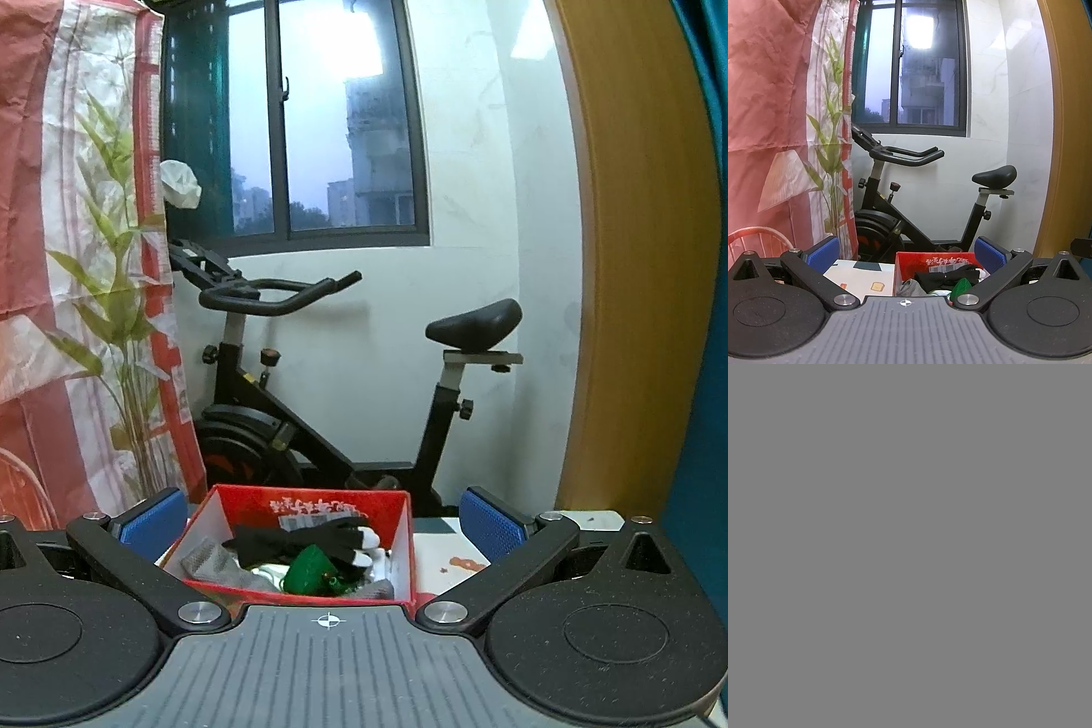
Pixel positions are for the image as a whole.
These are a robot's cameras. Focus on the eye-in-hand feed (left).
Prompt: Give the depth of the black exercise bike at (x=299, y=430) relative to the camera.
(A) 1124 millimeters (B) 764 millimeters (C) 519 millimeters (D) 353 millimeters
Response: A

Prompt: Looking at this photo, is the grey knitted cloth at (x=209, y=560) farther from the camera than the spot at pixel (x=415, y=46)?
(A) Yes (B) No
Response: B

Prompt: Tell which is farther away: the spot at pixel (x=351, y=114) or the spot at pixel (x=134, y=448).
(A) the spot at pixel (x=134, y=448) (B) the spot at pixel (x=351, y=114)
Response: B

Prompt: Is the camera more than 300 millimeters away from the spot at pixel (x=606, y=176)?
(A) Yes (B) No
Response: A

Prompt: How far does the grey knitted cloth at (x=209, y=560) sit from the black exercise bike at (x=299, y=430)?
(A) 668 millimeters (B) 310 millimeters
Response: A

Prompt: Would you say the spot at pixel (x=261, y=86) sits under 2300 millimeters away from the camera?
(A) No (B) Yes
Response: B

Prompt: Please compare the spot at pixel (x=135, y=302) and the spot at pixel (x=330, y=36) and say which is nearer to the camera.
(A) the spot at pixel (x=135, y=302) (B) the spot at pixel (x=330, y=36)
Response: A

